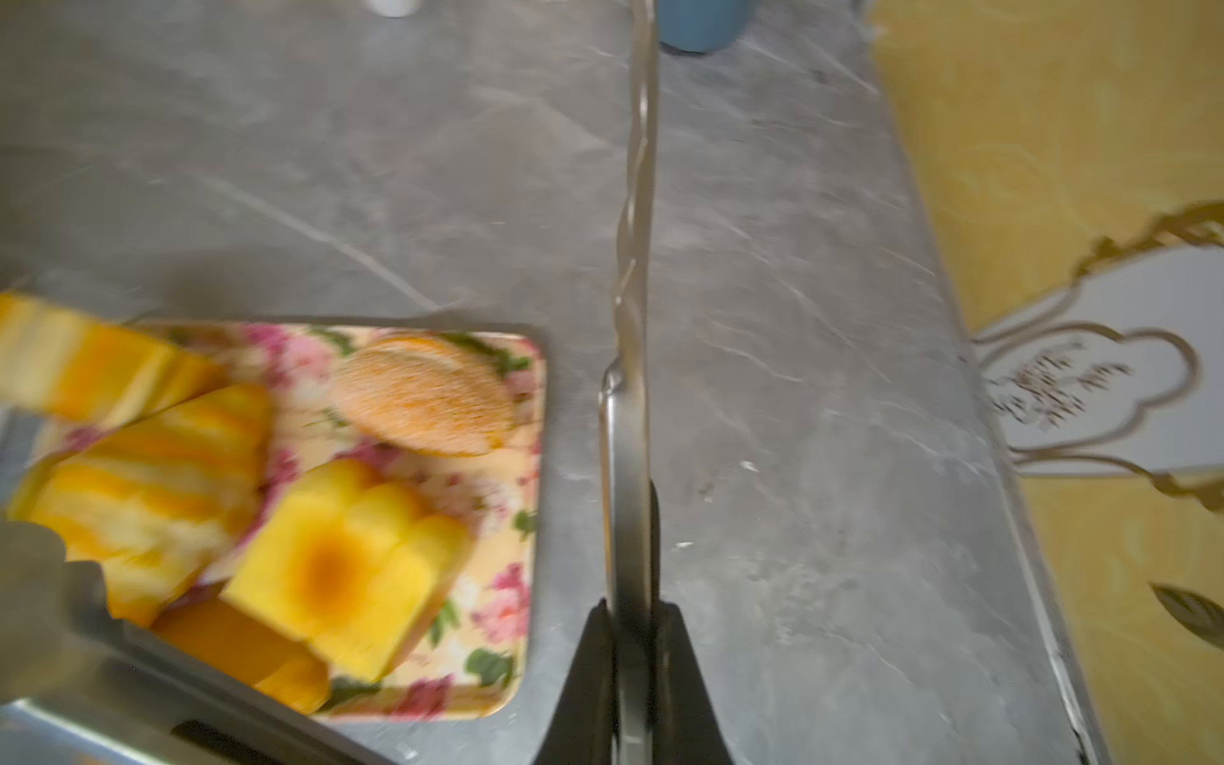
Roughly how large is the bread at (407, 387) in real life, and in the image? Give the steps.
Actual size ≈ 10.4 cm
Opposite edges: (343, 365), (513, 424)
Size in the image = √((513 - 343)² + (424 - 365)²) = 180 px
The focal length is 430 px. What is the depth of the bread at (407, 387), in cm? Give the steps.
Depth = focal length · actual size / size in the image = 430 · 10.4 / 180 = 24.8 cm
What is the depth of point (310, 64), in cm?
38.2
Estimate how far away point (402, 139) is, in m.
0.366
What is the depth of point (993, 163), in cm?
37.7
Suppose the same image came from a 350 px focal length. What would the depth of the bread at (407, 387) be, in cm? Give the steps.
Depth = focal length · actual size / size in the image = 350 · 10.4 / 180 = 20.2 cm
